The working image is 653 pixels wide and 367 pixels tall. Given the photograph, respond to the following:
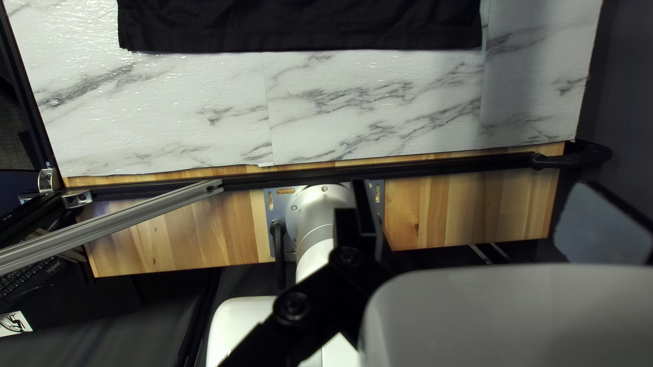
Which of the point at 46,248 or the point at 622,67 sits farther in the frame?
the point at 622,67

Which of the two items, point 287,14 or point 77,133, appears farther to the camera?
point 77,133

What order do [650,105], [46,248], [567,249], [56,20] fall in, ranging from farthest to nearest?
[650,105], [56,20], [46,248], [567,249]

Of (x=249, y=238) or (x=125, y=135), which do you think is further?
(x=249, y=238)

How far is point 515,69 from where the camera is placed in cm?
50.5

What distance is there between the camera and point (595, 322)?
6.7 centimetres

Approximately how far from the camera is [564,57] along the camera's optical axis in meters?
0.504

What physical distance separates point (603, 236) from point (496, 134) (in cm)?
45.5

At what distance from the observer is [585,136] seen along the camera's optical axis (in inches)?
21.99

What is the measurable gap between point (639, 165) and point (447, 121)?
0.876ft

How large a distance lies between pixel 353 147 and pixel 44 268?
70.8cm

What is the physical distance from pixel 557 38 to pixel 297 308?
1.885 ft

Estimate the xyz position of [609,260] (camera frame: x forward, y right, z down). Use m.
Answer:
(0.122, 0.100, 0.026)

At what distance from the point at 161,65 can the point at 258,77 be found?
0.128m

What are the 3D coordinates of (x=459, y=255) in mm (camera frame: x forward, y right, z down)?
(644, 258, 126)

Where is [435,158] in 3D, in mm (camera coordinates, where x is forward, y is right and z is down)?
(549, 184, -41)

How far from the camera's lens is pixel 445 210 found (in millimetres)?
581

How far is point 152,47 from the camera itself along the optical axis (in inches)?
18.20

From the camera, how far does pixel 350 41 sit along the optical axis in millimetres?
478

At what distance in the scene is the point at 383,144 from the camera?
53.3cm

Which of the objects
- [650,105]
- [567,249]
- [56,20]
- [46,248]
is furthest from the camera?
[650,105]

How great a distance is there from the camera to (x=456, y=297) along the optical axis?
73 mm

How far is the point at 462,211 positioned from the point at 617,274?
53.4cm
